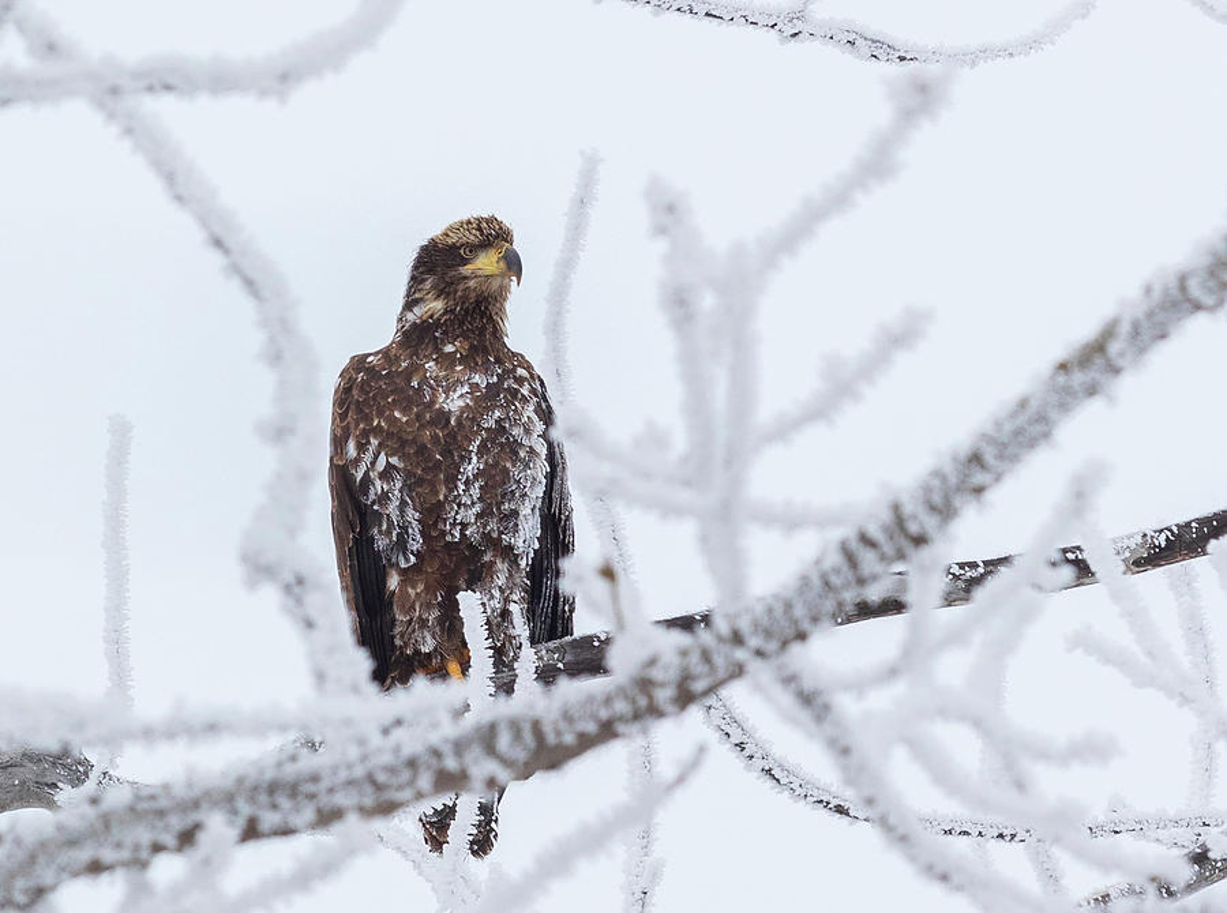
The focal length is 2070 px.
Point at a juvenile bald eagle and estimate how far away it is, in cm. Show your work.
Location: (449, 483)
Edge pixels: (438, 848), (449, 226)
Size in the image = sqrt((449 - 438)^2 + (848 - 226)^2) = 622 px
Actual size ≈ 78.0 cm
Distance from the camera = focal length * actual size / size in the image = 2070 * 78.0 / 622 = 259.6 cm
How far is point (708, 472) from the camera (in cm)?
129.8
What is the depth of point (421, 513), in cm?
256.9
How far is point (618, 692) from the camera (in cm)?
132.6
